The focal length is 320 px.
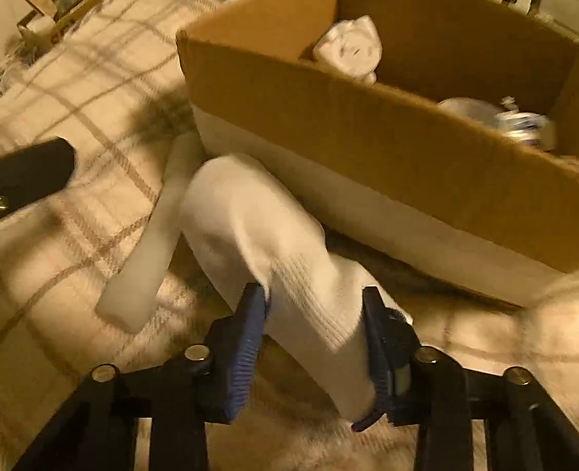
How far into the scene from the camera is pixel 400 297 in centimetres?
15.9

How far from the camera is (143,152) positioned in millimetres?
175

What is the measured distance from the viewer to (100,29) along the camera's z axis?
0.206m

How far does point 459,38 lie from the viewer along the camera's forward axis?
0.190 m

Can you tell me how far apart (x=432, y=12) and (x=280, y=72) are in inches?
7.19

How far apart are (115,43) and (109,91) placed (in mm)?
68

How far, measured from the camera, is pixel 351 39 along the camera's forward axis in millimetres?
198

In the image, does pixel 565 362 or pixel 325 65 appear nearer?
pixel 565 362

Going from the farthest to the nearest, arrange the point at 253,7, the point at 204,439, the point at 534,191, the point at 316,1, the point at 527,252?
the point at 316,1, the point at 253,7, the point at 527,252, the point at 534,191, the point at 204,439

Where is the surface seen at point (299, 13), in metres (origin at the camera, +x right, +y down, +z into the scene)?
(0.004, -0.162, 0.192)

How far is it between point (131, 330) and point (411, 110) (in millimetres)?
139

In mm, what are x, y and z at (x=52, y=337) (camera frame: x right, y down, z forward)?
(-104, 47, 106)

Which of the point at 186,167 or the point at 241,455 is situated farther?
the point at 186,167

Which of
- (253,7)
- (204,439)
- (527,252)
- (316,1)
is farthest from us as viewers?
(316,1)

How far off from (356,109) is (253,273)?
0.223 feet

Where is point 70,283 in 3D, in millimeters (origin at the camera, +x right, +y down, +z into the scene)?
(-102, 24, 121)

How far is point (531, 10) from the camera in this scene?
3.228ft

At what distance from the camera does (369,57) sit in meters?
0.203

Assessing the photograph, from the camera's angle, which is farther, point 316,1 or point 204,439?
point 316,1

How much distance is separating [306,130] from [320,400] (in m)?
0.116

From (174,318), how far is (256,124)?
9.6 centimetres

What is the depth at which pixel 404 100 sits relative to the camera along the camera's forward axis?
0.086 meters

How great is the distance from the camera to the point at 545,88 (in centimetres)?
17.1
